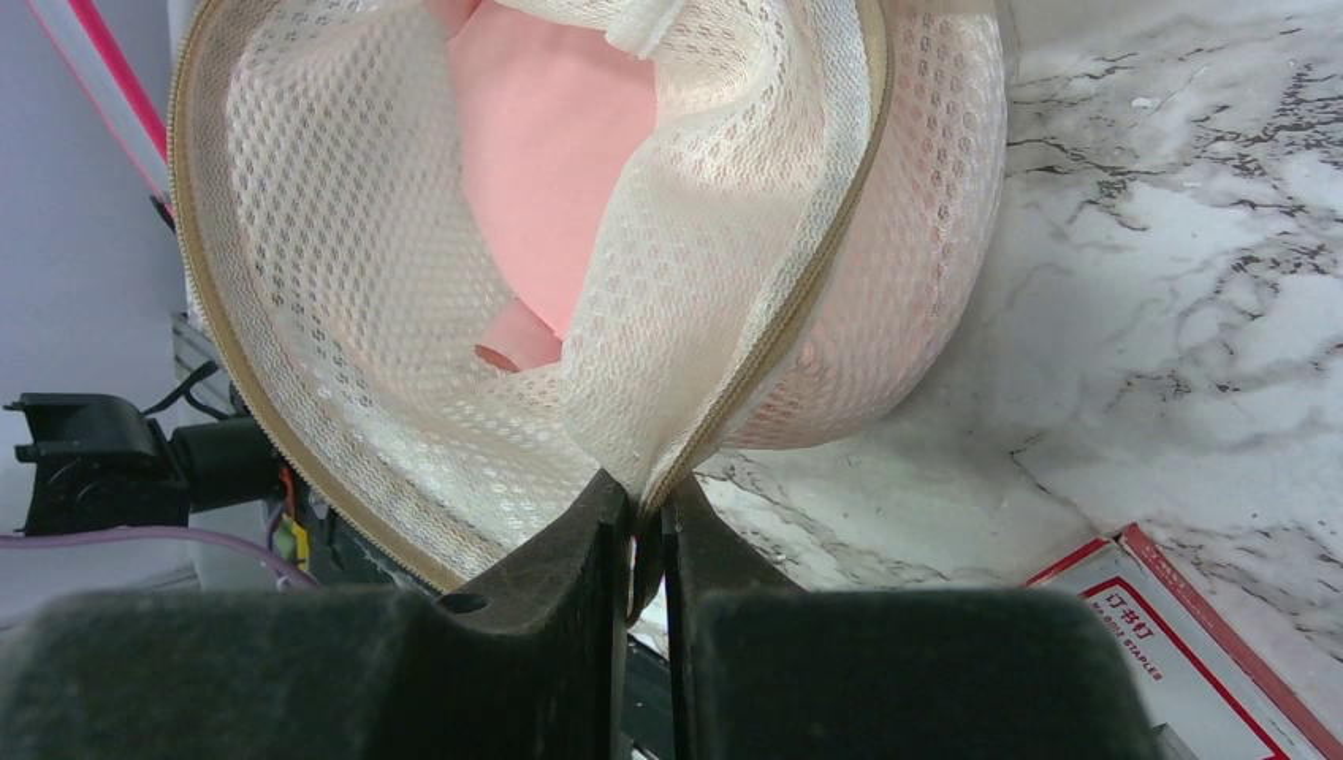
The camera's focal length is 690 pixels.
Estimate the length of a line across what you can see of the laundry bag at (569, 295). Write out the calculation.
Real size ~ 16.6 cm
Edge pixels: (198, 295), (966, 295)
Size in the image = 966 - 198 = 768 px
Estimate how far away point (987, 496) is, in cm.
17.9
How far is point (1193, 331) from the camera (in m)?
0.146
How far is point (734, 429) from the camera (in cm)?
11.6
